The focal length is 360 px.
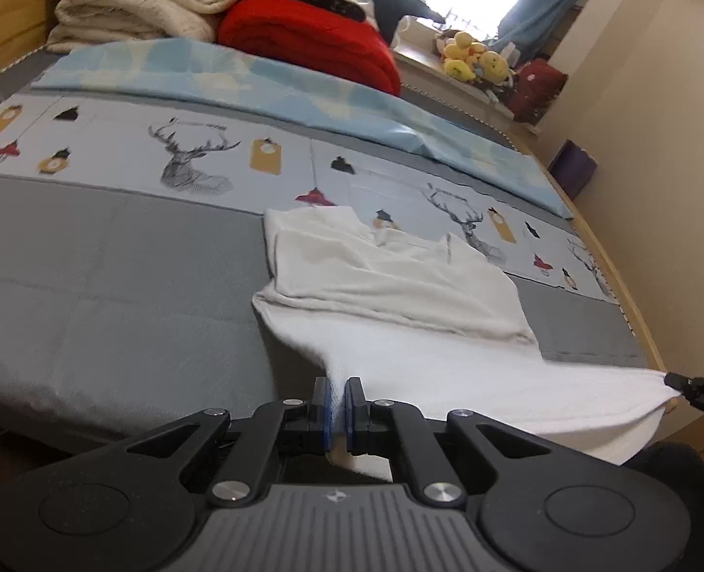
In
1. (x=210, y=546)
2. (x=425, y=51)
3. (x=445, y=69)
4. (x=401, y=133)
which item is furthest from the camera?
(x=425, y=51)

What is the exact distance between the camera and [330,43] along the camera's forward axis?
837 millimetres

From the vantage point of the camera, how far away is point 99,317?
0.336m

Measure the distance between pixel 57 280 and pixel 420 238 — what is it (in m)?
0.588

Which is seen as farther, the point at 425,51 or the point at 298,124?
the point at 425,51

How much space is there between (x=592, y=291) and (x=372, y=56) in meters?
0.961

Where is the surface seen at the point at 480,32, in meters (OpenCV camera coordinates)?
(0.874, -1.702, 1.863)

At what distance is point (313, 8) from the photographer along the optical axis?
81.6 centimetres

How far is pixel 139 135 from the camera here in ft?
1.830

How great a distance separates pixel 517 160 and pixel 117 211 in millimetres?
1369

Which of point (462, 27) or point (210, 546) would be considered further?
point (462, 27)

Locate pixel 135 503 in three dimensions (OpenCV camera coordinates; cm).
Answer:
(-3.9, 3.9, 4.8)

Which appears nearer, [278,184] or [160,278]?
[160,278]

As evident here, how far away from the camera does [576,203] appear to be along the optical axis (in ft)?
5.208

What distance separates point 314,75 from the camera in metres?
0.896

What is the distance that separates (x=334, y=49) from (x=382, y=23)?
0.320 metres

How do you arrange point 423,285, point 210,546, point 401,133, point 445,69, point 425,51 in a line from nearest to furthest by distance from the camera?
point 210,546 → point 423,285 → point 401,133 → point 445,69 → point 425,51

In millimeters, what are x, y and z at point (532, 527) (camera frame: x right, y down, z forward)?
(31, 41, 46)

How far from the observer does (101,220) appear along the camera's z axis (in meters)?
0.414

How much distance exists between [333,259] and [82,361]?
13.99 inches

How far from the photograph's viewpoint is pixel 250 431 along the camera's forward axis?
83 millimetres

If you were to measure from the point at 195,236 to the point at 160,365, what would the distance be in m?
0.202

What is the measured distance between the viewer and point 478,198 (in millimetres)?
950
